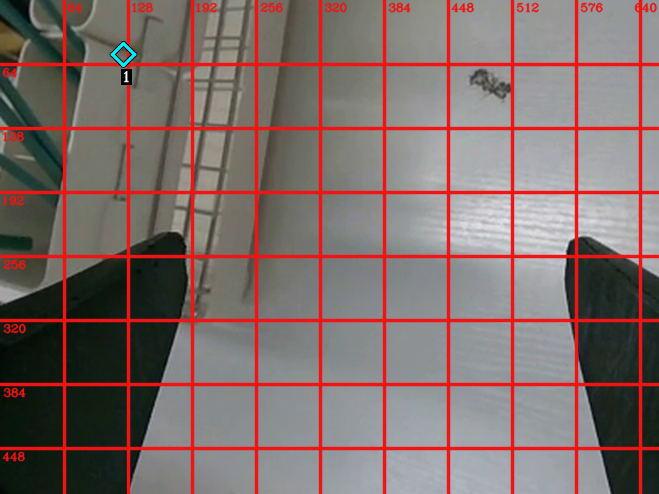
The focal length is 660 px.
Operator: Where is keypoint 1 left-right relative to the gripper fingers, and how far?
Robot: It comes to 13.8 centimeters left.
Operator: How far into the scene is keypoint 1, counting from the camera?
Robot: Keypoint 1 sits about 34.2 centimeters away.
